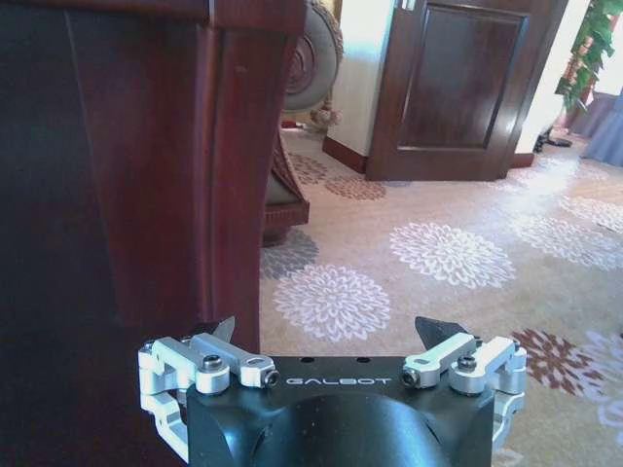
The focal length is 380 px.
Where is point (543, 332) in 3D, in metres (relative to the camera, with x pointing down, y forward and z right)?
(0.263, 1.031, 0.644)

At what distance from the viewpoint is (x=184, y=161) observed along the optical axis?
348mm

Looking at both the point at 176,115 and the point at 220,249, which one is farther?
the point at 220,249

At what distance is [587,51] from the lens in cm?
261.2

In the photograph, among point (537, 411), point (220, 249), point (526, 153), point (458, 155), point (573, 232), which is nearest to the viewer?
point (220, 249)

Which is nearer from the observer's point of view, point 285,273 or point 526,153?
point 285,273

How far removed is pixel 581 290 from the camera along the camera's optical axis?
48.53 inches

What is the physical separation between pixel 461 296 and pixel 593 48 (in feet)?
8.355

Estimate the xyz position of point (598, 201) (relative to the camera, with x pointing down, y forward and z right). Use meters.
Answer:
(-0.183, 2.025, 1.559)

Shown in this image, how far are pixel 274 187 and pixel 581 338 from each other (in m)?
0.959

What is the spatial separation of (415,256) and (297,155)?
1.102 metres

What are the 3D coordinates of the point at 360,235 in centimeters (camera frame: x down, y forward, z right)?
(0.0, 141.3, 19.7)

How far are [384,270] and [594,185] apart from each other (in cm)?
185.4

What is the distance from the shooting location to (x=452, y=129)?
1930mm

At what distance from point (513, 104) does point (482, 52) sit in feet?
1.182

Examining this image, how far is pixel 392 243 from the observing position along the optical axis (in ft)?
4.537

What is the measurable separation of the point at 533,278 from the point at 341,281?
67.0 cm

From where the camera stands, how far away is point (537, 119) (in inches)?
90.94

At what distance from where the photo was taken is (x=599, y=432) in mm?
777

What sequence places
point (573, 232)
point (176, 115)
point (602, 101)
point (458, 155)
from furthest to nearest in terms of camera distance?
point (602, 101), point (458, 155), point (573, 232), point (176, 115)

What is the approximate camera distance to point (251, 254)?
428 millimetres

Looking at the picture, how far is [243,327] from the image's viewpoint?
1.541ft
